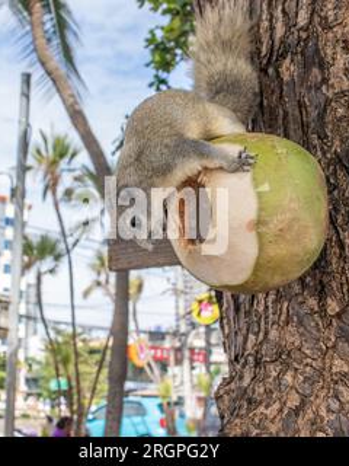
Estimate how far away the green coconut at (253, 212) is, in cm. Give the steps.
Opposite edges: (248, 133), (249, 293)
Real span ≈ 22.3 cm
Span in pixels = sqrt((249 - 248)^2 + (293 - 133)^2) = 160 px
Focal length ≈ 760 px
Depth = focal length * real span / span in pixels = 760 * 22.3 / 160 = 105.9 cm
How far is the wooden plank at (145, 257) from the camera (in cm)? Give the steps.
Opposite edges: (107, 256), (173, 250)
Real span ≈ 16.4 cm
Span in pixels = sqrt((173 - 107)^2 + (256 - 250)^2) = 66 px
Depth = focal length * real span / span in pixels = 760 * 16.4 / 66 = 188.8 cm
